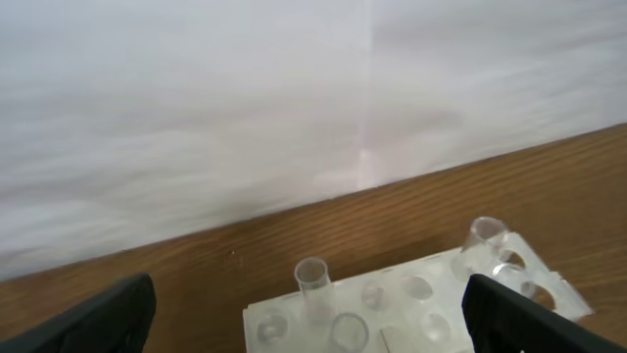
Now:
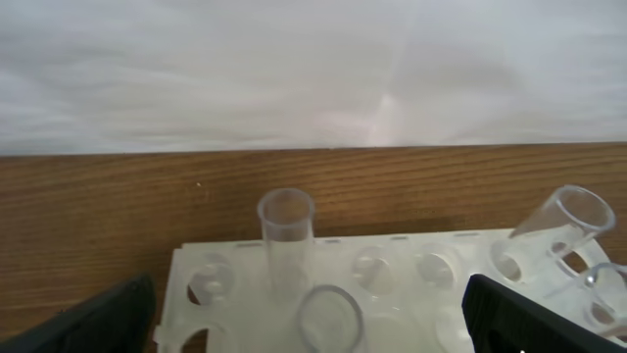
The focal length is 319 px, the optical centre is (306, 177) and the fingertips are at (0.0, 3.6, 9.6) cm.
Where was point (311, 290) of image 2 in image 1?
[335, 318]
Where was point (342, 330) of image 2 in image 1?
[359, 340]
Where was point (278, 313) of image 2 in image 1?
[319, 337]
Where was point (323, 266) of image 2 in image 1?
[342, 299]
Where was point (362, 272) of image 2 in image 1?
[371, 297]
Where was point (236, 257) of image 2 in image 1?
[285, 306]
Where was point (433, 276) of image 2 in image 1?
[415, 291]
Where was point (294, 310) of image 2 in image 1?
[328, 332]
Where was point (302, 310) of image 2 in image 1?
[333, 331]
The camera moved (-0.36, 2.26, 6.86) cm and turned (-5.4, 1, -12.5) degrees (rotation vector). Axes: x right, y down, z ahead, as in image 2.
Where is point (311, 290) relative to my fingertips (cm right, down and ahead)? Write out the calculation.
In image 1: (335, 318)
Lens distortion: small
Corrected for the turn = (335, 318) rotated by (5.4, -1, 12.5) degrees = (302, 286)
Disparity in x = 302 - 311 = -9 px, too small to triangulate
Depth: about 12.1 cm
Right of the camera = (x - centre x) * depth / focal length = (311 - 306) * 12.1 / 319 = 0.2 cm
Down from the camera = (y - centre y) * depth / focal length = (290 - 177) * 12.1 / 319 = 4.3 cm
Offset = (right, down, depth) - fingertips = (0.2, 4.3, 12.1) - (0.0, 3.6, 9.6) = (0.2, 0.7, 2.5) cm
Is that point where the fingertips would close? no
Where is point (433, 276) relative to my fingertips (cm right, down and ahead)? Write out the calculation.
In image 1: (415, 291)
Lens distortion: small
Corrected for the turn = (415, 291) rotated by (5.4, -1, 12.5) degrees = (383, 277)
Disparity in x = 383 - 433 = -50 px
Pixels from centre = 383 - 306 = 77 px
Depth = (focal length * move right - pixels from centre * move ahead) / disparity = (319 * (-0.36) - 77 * 6.86) / (-50) = (-114.84 - 528.22) / (-50) = -643.06 / (-50) = 12.9 cm
Right of the camera = (x - centre x) * depth / focal length = (433 - 306) * 12.9 / 319 = 5.1 cm
Down from the camera = (y - centre y) * depth / focal length = (276 - 177) * 12.9 / 319 = 4.0 cm
Offset = (right, down, depth) - fingertips = (5.1, 4.0, 12.9) - (0.0, 3.6, 9.6) = (5.1, 0.4, 3.3) cm
Is that point where the fingertips would close? no
